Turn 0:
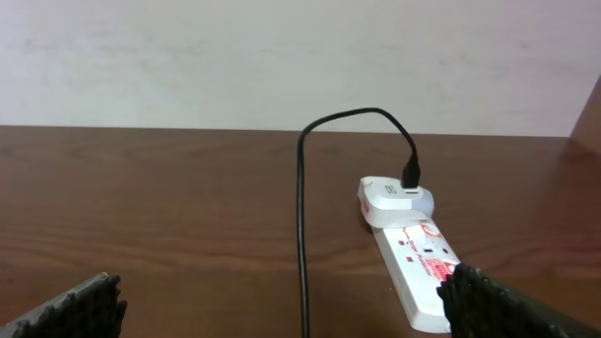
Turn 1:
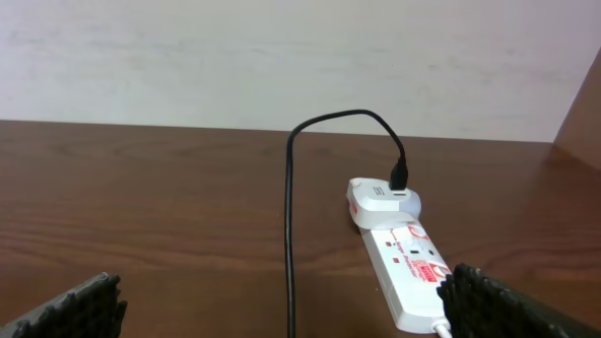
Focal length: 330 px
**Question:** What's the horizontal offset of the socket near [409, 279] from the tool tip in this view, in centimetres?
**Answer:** 11.8 right

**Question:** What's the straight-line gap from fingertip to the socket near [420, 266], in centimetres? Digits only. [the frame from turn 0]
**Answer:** 24.5

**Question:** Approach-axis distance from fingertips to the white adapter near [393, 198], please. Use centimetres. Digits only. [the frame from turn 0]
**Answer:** 22.1

